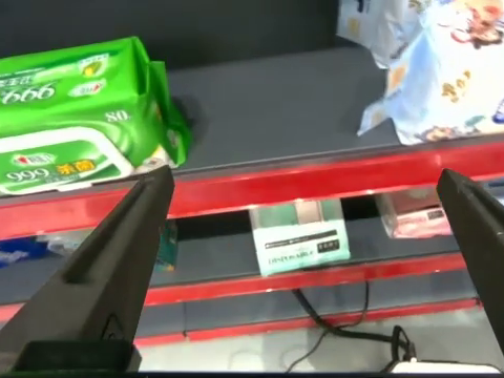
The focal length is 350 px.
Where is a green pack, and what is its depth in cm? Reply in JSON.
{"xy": [51, 116], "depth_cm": 23.1}
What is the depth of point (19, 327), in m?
0.07
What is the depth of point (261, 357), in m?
1.06
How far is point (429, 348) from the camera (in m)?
1.09
